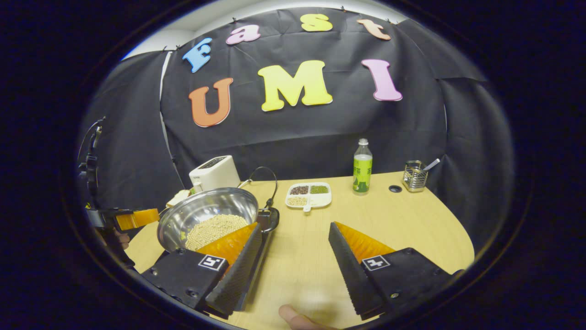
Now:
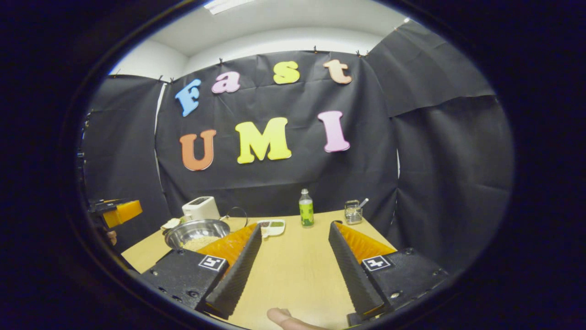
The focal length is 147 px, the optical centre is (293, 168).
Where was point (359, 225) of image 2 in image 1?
[420, 194]
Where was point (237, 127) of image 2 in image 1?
[260, 72]
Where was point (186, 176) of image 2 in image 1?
[198, 135]
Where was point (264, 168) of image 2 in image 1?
[298, 117]
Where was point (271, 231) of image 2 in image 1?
[313, 201]
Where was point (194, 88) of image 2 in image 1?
[204, 45]
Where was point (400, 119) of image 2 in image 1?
[447, 82]
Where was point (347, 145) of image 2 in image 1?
[399, 95]
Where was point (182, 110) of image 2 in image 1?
[191, 67]
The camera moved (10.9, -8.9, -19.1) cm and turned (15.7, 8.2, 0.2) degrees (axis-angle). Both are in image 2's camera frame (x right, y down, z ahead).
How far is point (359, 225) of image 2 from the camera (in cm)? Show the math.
Match in image 1: (420, 194)
Lens distortion: too large to triangulate
Depth by eye ≈ 59.0 cm
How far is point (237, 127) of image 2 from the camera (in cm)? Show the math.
Match in image 1: (260, 72)
Lens distortion: too large to triangulate
Depth by eye ≈ 89.9 cm
